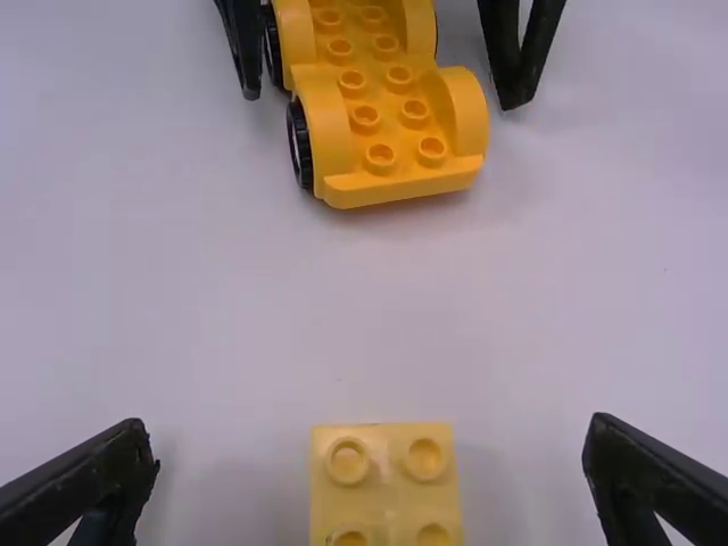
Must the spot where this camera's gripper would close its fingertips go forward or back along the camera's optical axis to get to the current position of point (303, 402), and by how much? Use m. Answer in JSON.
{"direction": "forward", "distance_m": 0.024}

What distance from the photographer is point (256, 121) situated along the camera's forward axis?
0.533 feet

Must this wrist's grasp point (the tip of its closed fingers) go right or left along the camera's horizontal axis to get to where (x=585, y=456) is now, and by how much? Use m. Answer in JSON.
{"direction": "right", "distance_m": 0.046}

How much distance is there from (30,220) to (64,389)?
0.186 ft

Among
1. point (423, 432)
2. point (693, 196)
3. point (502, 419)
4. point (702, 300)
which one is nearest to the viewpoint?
point (423, 432)

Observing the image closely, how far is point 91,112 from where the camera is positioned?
15.7 cm

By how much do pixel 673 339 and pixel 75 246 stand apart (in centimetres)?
18.7

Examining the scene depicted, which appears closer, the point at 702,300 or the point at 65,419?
the point at 65,419

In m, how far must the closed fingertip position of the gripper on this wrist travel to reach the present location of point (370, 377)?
0.03

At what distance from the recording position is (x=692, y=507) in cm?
6.4

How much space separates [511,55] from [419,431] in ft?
0.47

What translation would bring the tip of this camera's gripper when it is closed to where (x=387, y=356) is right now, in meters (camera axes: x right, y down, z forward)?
(0.006, -0.013, 0.033)

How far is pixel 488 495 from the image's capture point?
114mm

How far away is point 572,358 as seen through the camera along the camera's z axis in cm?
13.3

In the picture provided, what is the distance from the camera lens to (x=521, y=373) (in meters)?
0.13

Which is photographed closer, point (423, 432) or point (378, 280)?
point (423, 432)

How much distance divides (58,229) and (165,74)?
73 mm

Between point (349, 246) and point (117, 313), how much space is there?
0.230ft

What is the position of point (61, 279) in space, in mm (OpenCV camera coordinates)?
(-88, 0, 128)

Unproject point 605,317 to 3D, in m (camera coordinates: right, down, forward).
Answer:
(0.076, 0.013, 0.141)

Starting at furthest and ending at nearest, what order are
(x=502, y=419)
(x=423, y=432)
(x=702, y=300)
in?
(x=702, y=300)
(x=502, y=419)
(x=423, y=432)

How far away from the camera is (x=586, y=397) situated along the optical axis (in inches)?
5.05

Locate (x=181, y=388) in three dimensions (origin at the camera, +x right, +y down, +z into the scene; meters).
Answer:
(-0.049, 0.029, 0.118)

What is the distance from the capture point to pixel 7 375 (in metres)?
0.11

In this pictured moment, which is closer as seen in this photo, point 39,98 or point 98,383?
point 98,383

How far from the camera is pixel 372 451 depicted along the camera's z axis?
96mm

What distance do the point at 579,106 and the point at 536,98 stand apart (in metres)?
0.02
